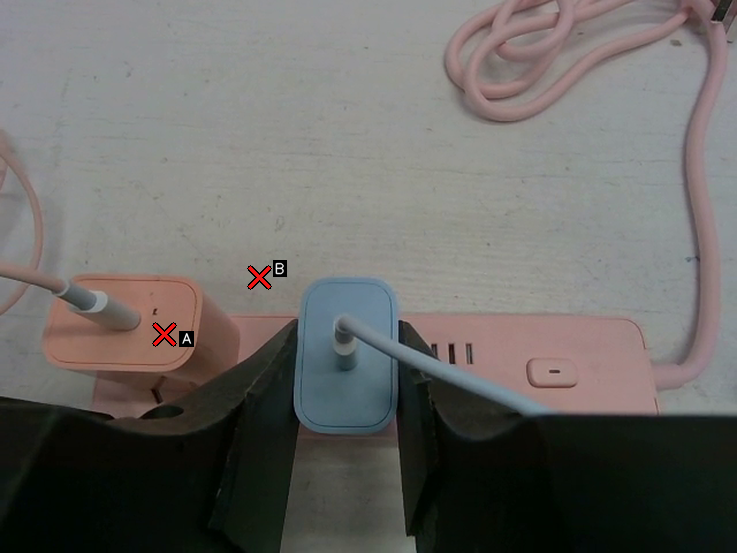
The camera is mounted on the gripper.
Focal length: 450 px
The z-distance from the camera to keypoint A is 12.0 centimeters.
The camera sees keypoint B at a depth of 20.2 centimeters.
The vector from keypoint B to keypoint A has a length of 8.4 centimeters.
